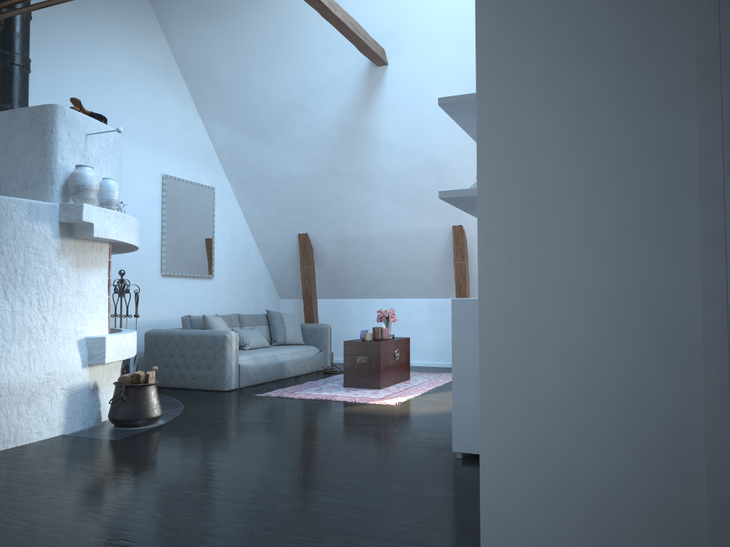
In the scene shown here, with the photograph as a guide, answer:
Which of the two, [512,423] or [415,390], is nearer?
[512,423]

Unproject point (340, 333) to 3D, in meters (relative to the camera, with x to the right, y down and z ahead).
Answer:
(-0.37, 0.90, 9.41)

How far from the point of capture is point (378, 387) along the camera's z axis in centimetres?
652

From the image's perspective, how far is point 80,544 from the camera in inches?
92.6

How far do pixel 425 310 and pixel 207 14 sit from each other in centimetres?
469

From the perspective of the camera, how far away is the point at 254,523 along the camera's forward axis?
2568mm

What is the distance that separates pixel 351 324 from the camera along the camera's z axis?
934 centimetres

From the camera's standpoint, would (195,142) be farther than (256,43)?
Yes

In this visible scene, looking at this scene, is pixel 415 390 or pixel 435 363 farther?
pixel 435 363

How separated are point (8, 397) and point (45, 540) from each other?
6.03 feet

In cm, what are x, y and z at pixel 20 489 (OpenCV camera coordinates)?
(-166, 104, 304)

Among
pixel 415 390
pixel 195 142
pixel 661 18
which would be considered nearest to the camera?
pixel 661 18

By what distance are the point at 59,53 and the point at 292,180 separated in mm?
3097

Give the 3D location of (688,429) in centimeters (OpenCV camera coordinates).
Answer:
(52, 25, 102)

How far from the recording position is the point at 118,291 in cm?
637

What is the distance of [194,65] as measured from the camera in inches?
302

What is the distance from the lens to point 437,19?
644 cm

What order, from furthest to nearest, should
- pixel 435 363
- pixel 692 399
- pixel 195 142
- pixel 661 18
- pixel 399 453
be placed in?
pixel 435 363 > pixel 195 142 > pixel 399 453 > pixel 661 18 > pixel 692 399

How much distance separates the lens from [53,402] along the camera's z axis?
425 cm

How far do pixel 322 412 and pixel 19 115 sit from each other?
3187 millimetres

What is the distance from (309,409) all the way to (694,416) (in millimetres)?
4521

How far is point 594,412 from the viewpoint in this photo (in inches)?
48.3

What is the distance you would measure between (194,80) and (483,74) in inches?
271
